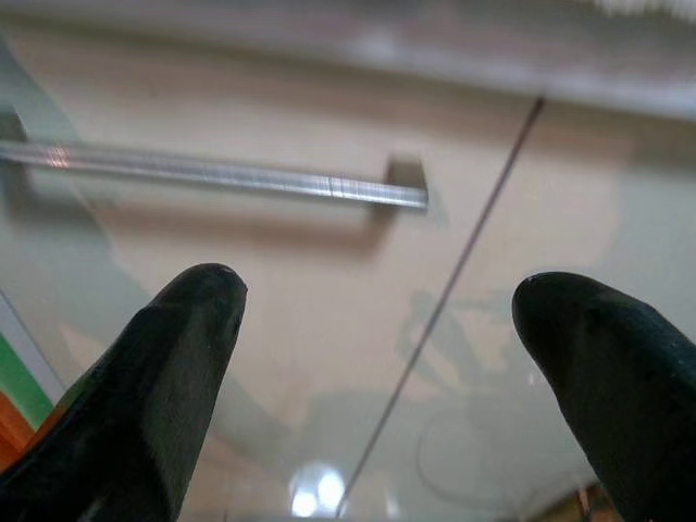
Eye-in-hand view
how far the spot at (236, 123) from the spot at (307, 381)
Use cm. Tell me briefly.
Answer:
It's about 24.0 cm.
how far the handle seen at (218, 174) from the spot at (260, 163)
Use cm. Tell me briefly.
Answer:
It's about 2.0 cm.
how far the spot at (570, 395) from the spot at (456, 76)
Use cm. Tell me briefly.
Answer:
It's about 13.5 cm.
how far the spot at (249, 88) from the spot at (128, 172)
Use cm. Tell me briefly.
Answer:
It's about 6.8 cm.
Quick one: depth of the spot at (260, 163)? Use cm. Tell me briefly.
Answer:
Around 19.9 cm.
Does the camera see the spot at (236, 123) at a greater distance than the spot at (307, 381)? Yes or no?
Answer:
no
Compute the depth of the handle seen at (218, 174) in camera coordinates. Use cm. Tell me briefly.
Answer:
Approximately 19.3 cm.
